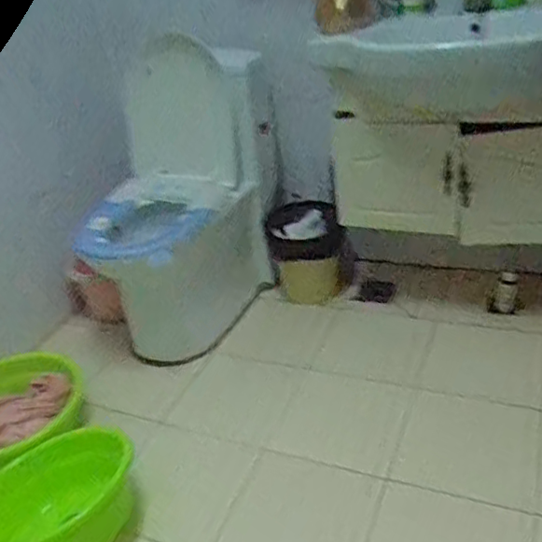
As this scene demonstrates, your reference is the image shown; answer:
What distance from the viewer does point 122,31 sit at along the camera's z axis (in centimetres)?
175.8

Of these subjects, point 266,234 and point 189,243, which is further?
point 266,234

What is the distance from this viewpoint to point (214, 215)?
5.804 feet

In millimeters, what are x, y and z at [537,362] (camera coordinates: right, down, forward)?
(727, 249, 1590)

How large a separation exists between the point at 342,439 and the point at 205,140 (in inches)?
39.41

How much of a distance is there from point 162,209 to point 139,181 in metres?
0.22

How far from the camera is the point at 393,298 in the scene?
191.7 centimetres

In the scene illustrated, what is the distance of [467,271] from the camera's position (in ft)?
5.67

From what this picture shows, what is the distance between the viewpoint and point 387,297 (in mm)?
1905

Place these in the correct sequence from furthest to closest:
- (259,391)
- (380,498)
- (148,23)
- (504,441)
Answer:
1. (148,23)
2. (259,391)
3. (504,441)
4. (380,498)

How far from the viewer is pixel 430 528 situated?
1187 mm

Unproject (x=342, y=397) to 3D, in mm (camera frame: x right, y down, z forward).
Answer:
(181, 320, 1466)

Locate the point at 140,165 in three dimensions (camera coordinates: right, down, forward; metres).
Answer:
(-0.413, -0.333, 1.837)

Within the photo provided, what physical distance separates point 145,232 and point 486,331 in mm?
1002

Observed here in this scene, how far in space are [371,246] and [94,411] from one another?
930mm

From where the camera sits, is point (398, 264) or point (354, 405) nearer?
point (354, 405)

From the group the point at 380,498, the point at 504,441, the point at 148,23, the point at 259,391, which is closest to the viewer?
the point at 380,498

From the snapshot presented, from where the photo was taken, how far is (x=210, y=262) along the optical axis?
1716mm

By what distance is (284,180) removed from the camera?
6.000 feet

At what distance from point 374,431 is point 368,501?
0.22 metres

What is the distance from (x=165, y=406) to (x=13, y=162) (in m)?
0.90

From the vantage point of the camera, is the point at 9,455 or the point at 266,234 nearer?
the point at 9,455

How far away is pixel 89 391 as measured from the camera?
1552mm
